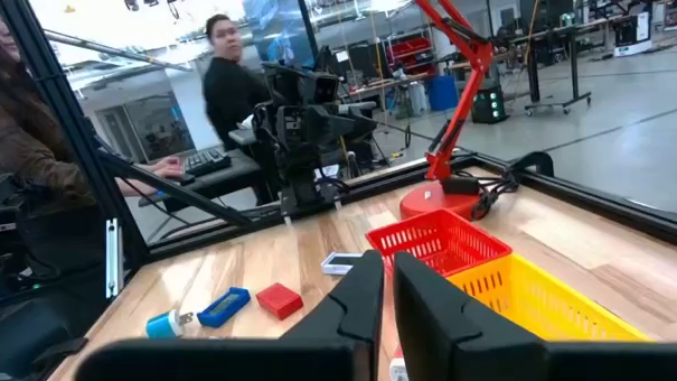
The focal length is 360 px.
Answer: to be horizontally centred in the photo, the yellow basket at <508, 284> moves left.
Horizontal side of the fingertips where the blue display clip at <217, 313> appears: left
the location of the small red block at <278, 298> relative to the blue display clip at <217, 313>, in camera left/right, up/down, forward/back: 77 millimetres to the right, 19 millimetres up and 2 millimetres back
